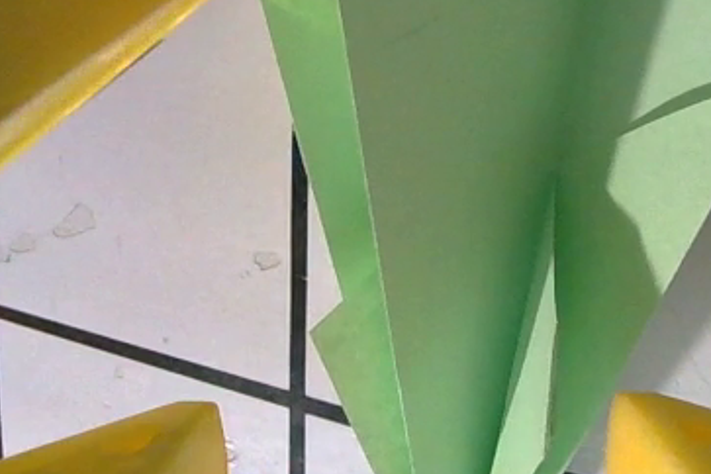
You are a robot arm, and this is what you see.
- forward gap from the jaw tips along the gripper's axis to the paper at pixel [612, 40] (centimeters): 4.4
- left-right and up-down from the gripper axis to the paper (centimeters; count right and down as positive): [+3.1, -3.6]
